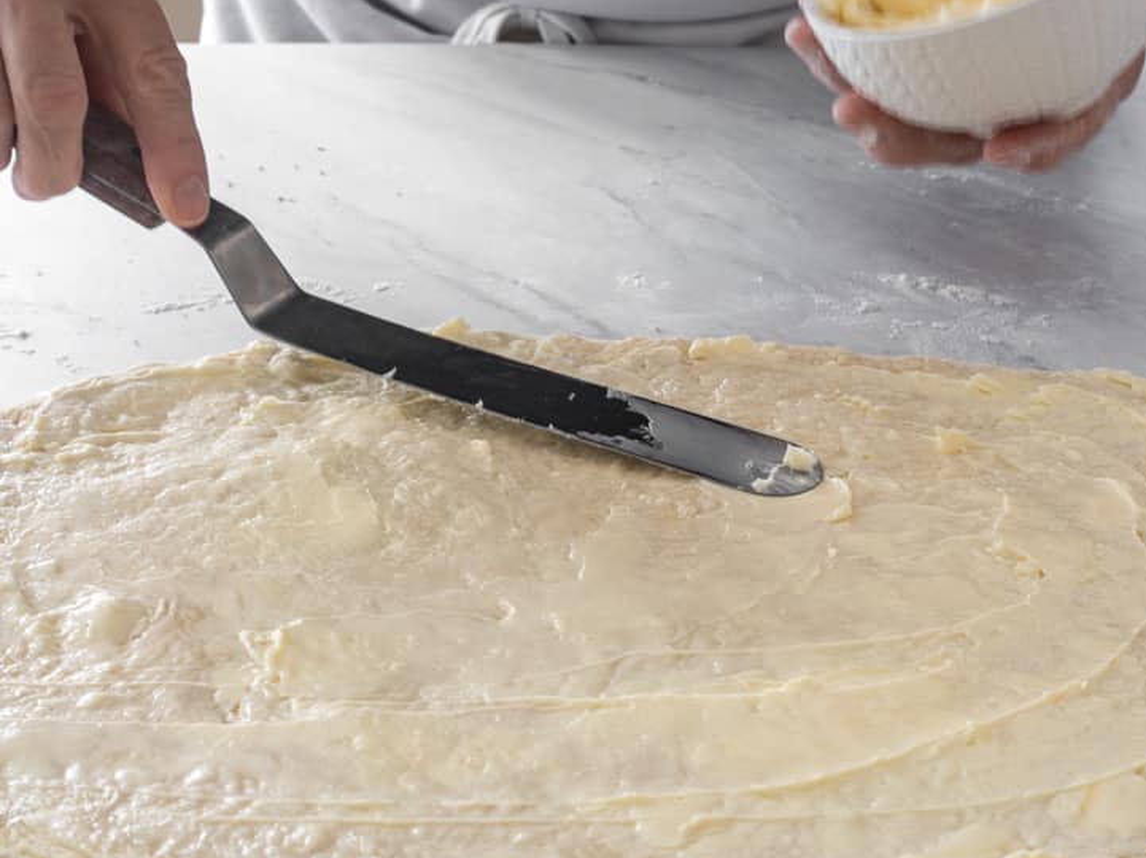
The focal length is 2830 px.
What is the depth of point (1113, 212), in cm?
114.2
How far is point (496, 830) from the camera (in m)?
0.767
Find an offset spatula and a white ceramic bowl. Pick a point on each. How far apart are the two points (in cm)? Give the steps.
Offset spatula: at (447, 356), depth ≈ 93.4 cm
White ceramic bowl: at (1029, 29), depth ≈ 93.1 cm
Offset across the image ≈ 22.0 cm
Depth offset = 93.4 − 93.1 = 0.3 cm
Total distance = √(offset across the image² + depth offset²) = √(22.0² + 0.3²) = 22.0 cm
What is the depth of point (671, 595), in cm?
84.3
